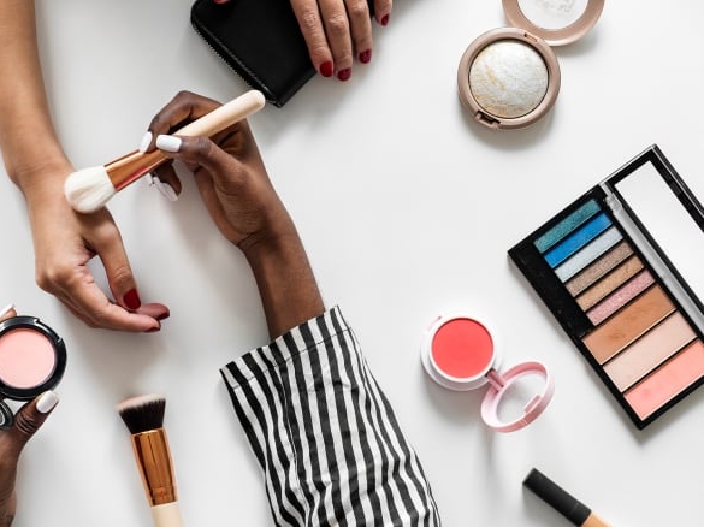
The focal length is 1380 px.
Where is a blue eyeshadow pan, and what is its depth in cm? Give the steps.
Pixel: (577, 240)
Edge pixels: (548, 261), (608, 217)
Size in pixels = √((608 − 548)² + (261 − 217)²) = 74 px
Actual size ≈ 6.0 cm
Distance from the camera = focal length × actual size ÷ size in pixels = 1380 × 6.0 ÷ 74 = 111.9 cm
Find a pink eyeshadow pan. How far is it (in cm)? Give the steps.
Pixel: (649, 351)
Edge pixels: (611, 379), (686, 323)
Size in pixels = √((686 − 611)² + (379 − 323)²) = 94 px
Actual size ≈ 7.5 cm
Distance from the camera = focal length × actual size ÷ size in pixels = 1380 × 7.5 ÷ 94 = 110.1 cm
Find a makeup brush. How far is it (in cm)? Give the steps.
Pixel: (140, 163)
Edge pixels: (67, 199), (262, 95)
Size in pixels = √((262 − 67)² + (199 − 95)²) = 221 px
Actual size ≈ 16.3 cm
Distance from the camera = focal length × actual size ÷ size in pixels = 1380 × 16.3 ÷ 221 = 101.8 cm
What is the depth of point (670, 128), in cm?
110.4
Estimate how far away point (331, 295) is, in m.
1.099
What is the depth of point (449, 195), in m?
1.100
